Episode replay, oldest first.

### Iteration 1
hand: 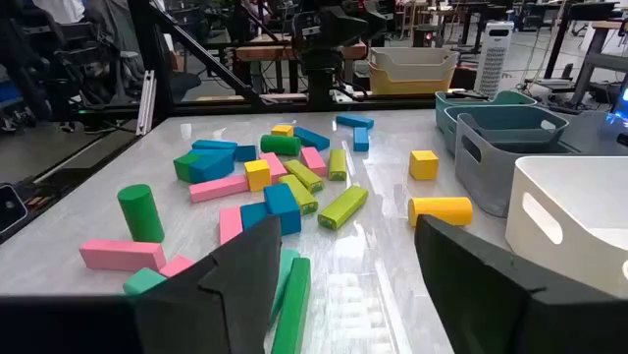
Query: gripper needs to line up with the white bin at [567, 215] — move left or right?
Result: Right.
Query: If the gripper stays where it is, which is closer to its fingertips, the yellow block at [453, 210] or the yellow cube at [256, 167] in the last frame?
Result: The yellow block.

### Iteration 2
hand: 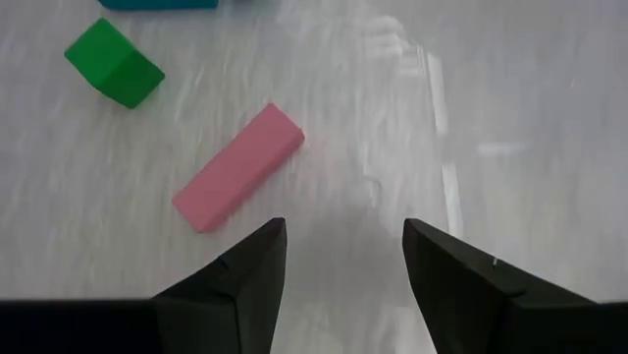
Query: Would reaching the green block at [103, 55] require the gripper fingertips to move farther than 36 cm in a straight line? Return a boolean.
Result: False
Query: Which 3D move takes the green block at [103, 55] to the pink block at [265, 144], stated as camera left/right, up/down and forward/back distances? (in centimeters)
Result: Right 8.3 cm, down 4.5 cm and forward 0.3 cm.
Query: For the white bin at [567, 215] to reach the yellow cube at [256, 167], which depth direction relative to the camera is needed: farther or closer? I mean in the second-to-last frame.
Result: Farther.
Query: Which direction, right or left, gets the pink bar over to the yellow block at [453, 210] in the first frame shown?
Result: Right.
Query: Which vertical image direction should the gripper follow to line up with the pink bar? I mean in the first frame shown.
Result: Down.
